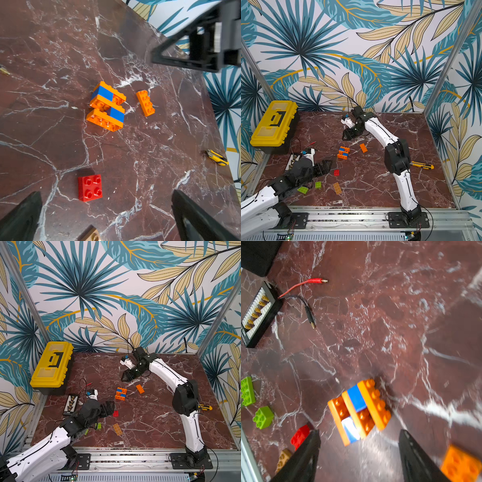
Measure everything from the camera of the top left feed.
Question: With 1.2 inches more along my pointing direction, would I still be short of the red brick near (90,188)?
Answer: Yes

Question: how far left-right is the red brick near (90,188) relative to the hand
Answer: Left: 0.9 inches

